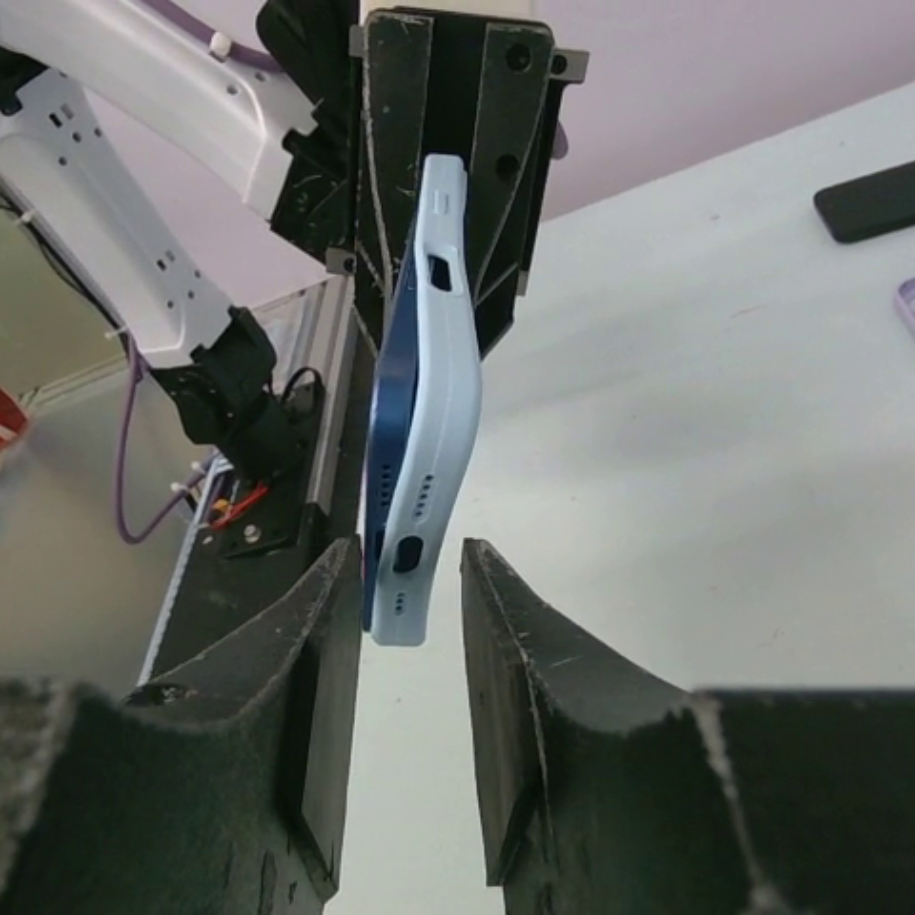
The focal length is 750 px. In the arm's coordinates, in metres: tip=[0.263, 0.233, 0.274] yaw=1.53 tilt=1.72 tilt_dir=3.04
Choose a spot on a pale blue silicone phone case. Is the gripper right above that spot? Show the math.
Pale blue silicone phone case: pixel (445, 384)
Spot straight below the gripper: (410, 546)
Error right in the picture ≈ 0.019 m
Error up in the picture ≈ 0.007 m
Picture right, in the arm's axes = (cos(yaw), sin(yaw)) = (cos(1.53), sin(1.53)) = (0.041, 0.999)
Picture up, in the arm's axes = (-sin(yaw), cos(yaw)) = (-0.999, 0.041)
Move = error right · picture right + error up · picture up = 0.019 · (0.041, 0.999) + 0.007 · (-0.999, 0.041) = (-0.006, 0.019) m
Goal = tip + move = (0.263, 0.233) + (-0.006, 0.019) = (0.257, 0.252) m
Length of the move = √((-0.006)² + 0.019²) = 0.01992 m
Lined up (within 0.02 m)? 0.01992 < 0.02, so yes
